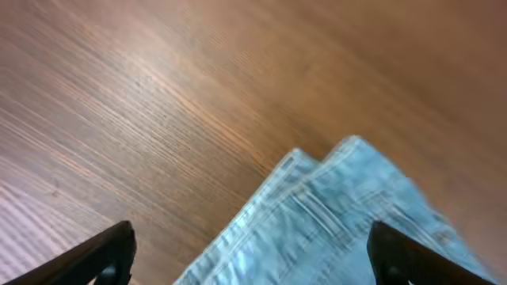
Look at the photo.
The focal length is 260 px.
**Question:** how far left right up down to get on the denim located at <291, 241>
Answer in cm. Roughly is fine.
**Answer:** 3 cm right; 9 cm down

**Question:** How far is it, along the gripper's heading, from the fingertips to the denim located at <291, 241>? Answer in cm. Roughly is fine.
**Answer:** Approx. 8 cm

